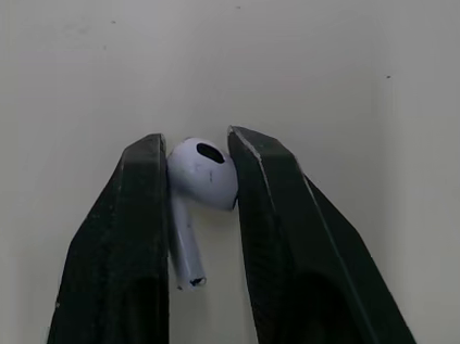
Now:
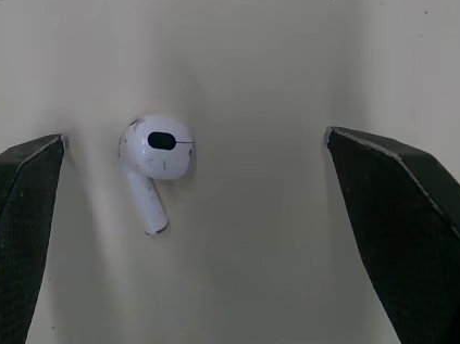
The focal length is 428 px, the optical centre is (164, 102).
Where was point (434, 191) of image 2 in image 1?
on the gripper
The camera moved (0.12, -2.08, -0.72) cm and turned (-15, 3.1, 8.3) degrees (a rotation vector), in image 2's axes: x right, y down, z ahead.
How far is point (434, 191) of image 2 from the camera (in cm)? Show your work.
Same point in image 1: it moves with the camera, so can't triangulate
Depth by eye ≈ 6.7 cm
